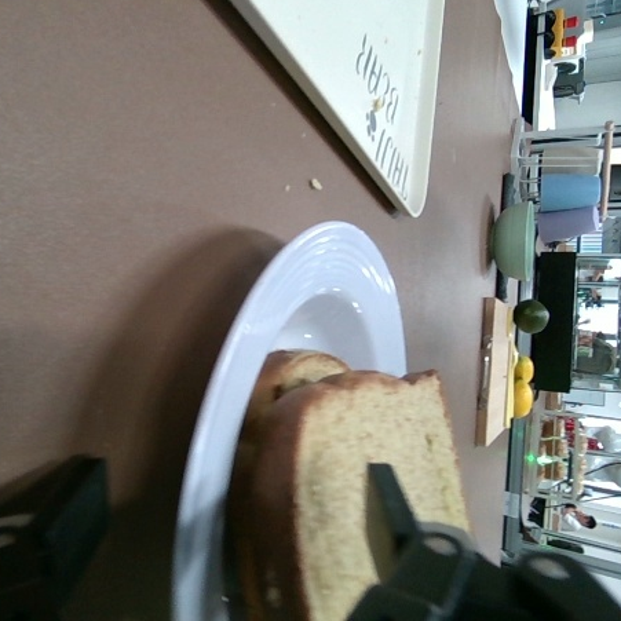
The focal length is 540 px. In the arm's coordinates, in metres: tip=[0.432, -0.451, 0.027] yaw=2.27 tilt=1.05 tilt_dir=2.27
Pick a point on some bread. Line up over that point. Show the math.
Bread: at (346, 422)
Spot straight below the gripper: (219, 494)
Gap right in the image ≈ 0.052 m
Gap up in the image ≈ 0.012 m
Image right, in the arm's axes = (cos(yaw), sin(yaw)) = (cos(2.27), sin(2.27)) = (-0.644, 0.765)
Image up, in the arm's axes = (-sin(yaw), cos(yaw)) = (-0.765, -0.644)
Move = gap right × image right + gap up × image up = 0.052 × (-0.644, 0.765) + 0.012 × (-0.765, -0.644) = (-0.043, 0.032) m
Goal = tip + move = (0.432, -0.451) + (-0.043, 0.032) = (0.389, -0.419) m
Distance to move = √((-0.043)² + 0.032²) = 0.054 m
Lined up already (within 0.02 m)? 0.054 ≥ 0.02, so no
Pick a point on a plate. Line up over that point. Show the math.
Plate: at (325, 296)
Spot straight below the gripper: (219, 494)
Gap right in the image ≈ 0.089 m
Gap up in the image ≈ 0.055 m
Image right, in the arm's axes = (cos(yaw), sin(yaw)) = (cos(2.27), sin(2.27)) = (-0.644, 0.765)
Image up, in the arm's axes = (-sin(yaw), cos(yaw)) = (-0.765, -0.644)
Move = gap right × image right + gap up × image up = 0.089 × (-0.644, 0.765) + 0.055 × (-0.765, -0.644) = (-0.099, 0.033) m
Goal = tip + move = (0.432, -0.451) + (-0.099, 0.033) = (0.333, -0.418) m
Distance to move = √((-0.099)² + 0.033²) = 0.104 m
Lined up already (within 0.02 m)? 0.104 ≥ 0.02, so no
